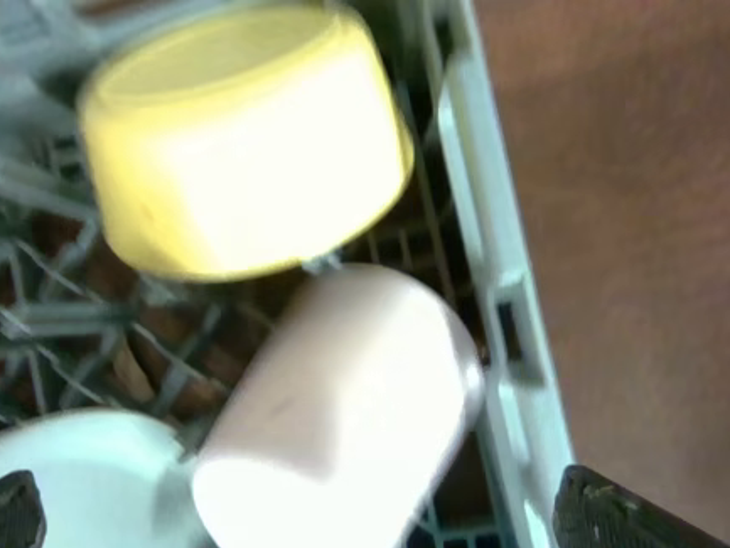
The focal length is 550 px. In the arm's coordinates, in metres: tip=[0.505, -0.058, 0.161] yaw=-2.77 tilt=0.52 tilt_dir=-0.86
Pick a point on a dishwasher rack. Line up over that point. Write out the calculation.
Dishwasher rack: pixel (488, 253)
Spot straight below the gripper: (332, 444)
Error right in the picture ≈ 0.041 m
Error up in the picture ≈ 0.051 m
Picture right, in the arm's axes = (cos(yaw), sin(yaw)) = (cos(-2.77), sin(-2.77)) = (-0.932, -0.363)
Picture up, in the arm's axes = (-sin(yaw), cos(yaw)) = (0.363, -0.932)
Move = error right * picture right + error up * picture up = 0.041 * (-0.932, -0.363) + 0.051 * (0.363, -0.932) = (-0.020, -0.062) m
Goal = tip + move = (0.505, -0.058) + (-0.020, -0.062) = (0.485, -0.120) m
Length of the move = sqrt((-0.020)^2 + (-0.062)^2) = 0.065 m
Already lined up (within 0.02 m)? 0.065 >= 0.02, so no
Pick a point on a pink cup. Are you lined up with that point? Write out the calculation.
Pink cup: pixel (336, 420)
Spot straight below the gripper: (332, 444)
Error right in the picture ≈ 0.001 m
Error up in the picture ≈ 0.005 m
Picture right, in the arm's axes = (cos(yaw), sin(yaw)) = (cos(-2.77), sin(-2.77)) = (-0.932, -0.363)
Picture up, in the arm's axes = (-sin(yaw), cos(yaw)) = (0.363, -0.932)
Move = error right * picture right + error up * picture up = 0.001 * (-0.932, -0.363) + 0.005 * (0.363, -0.932) = (0.001, -0.005) m
Goal = tip + move = (0.505, -0.058) + (0.001, -0.005) = (0.506, -0.063) m
Length of the move = sqrt(0.001^2 + (-0.005)^2) = 0.005 m
Lined up (within 0.02 m)? 0.005 < 0.02, so yes
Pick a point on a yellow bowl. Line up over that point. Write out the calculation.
Yellow bowl: pixel (243, 137)
Spot straight below the gripper: (332, 444)
Error right in the picture ≈ -0.024 m
Error up in the picture ≈ 0.080 m
Picture right, in the arm's axes = (cos(yaw), sin(yaw)) = (cos(-2.77), sin(-2.77)) = (-0.932, -0.363)
Picture up, in the arm's axes = (-sin(yaw), cos(yaw)) = (0.363, -0.932)
Move = error right * picture right + error up * picture up = -0.024 * (-0.932, -0.363) + 0.080 * (0.363, -0.932) = (0.051, -0.066) m
Goal = tip + move = (0.505, -0.058) + (0.051, -0.066) = (0.556, -0.124) m
Length of the move = sqrt(0.051^2 + (-0.066)^2) = 0.083 m
Already lined up (within 0.02 m)? 0.083 >= 0.02, so no
